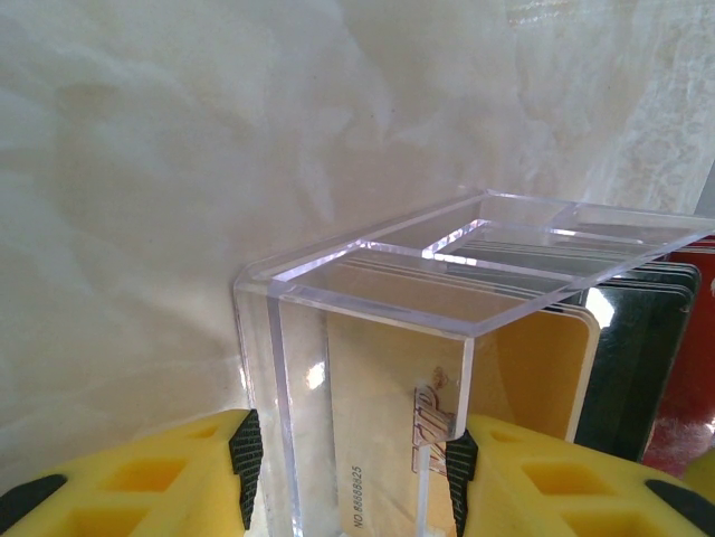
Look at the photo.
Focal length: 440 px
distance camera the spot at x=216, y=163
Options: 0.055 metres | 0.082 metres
0.082 metres

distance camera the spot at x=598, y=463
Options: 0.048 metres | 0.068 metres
0.068 metres

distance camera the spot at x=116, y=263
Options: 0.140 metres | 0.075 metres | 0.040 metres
0.075 metres

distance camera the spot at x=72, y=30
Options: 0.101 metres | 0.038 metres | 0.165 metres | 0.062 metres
0.062 metres

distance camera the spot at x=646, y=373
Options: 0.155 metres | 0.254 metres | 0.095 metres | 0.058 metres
0.095 metres

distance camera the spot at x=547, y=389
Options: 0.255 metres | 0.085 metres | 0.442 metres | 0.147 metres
0.085 metres

